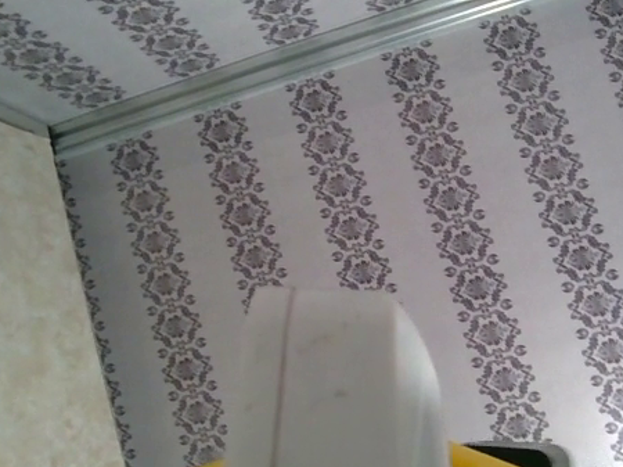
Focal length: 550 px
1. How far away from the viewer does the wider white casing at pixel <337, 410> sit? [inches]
Around 2.1 in.
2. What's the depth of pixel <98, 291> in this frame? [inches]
I'd say 30.4 in.
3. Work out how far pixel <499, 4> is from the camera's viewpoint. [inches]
Its depth is about 27.4 in.
